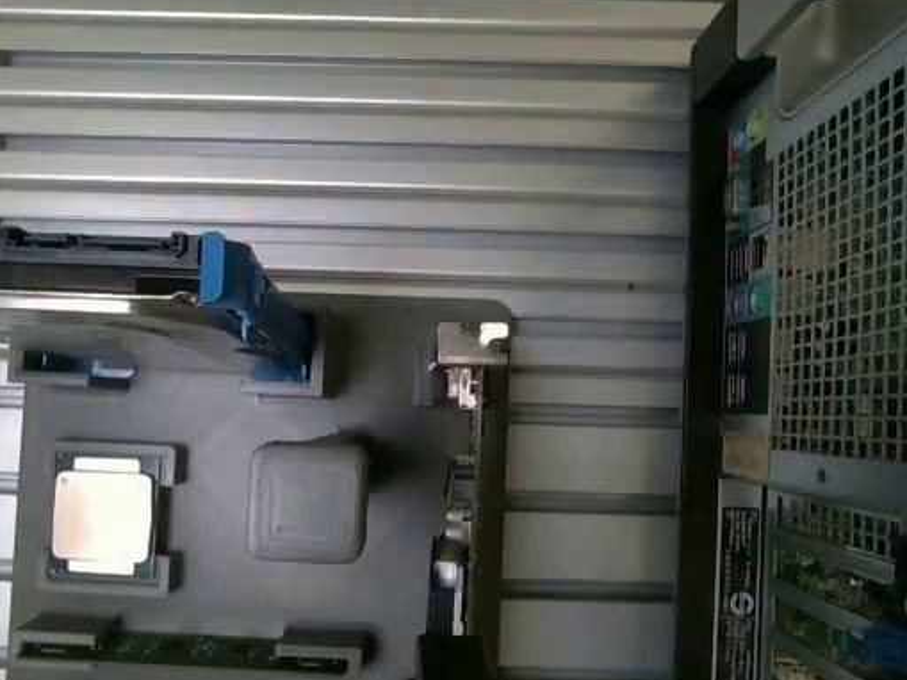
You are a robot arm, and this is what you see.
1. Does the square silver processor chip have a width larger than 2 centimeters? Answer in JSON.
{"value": true}
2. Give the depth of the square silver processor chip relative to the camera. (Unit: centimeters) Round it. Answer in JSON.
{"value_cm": 30}
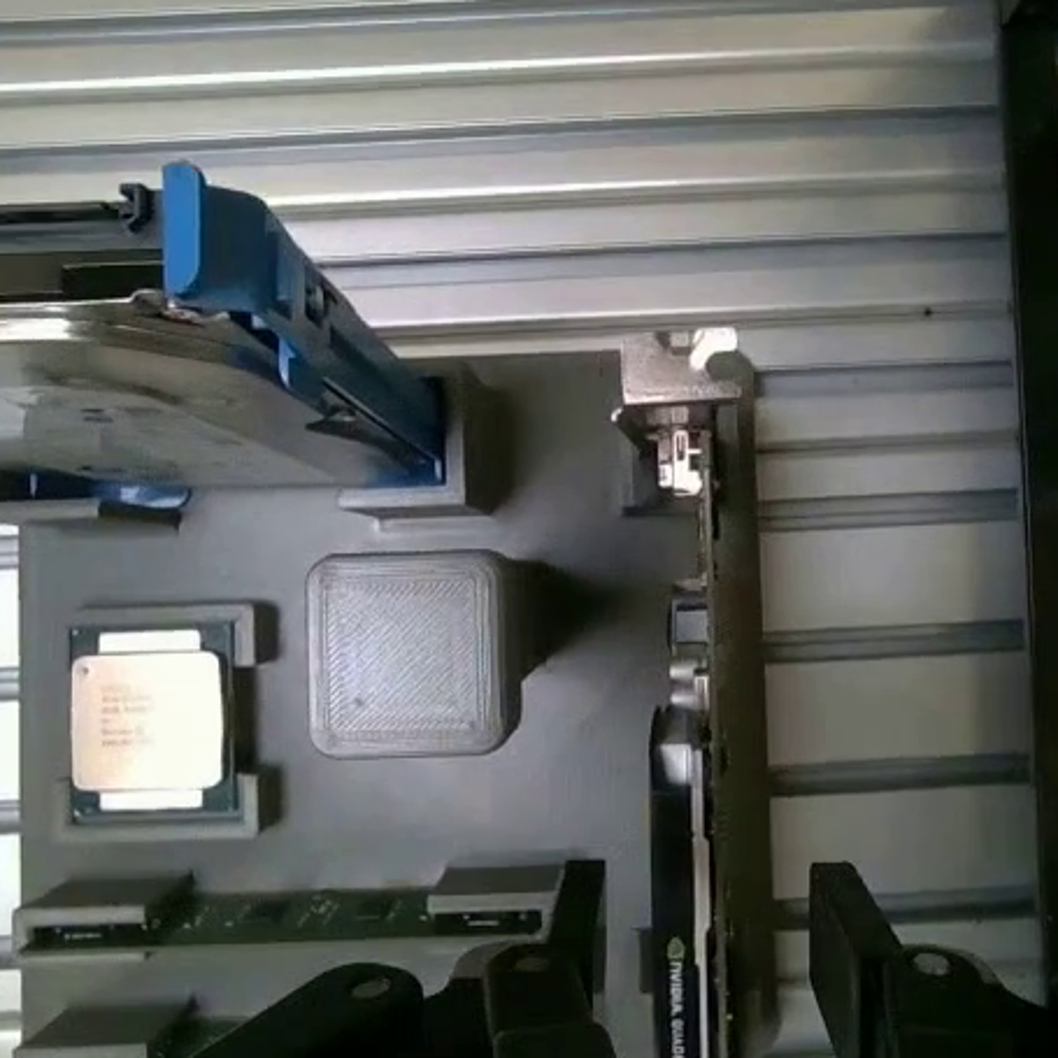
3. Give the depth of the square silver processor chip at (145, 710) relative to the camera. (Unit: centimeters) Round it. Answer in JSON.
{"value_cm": 25}
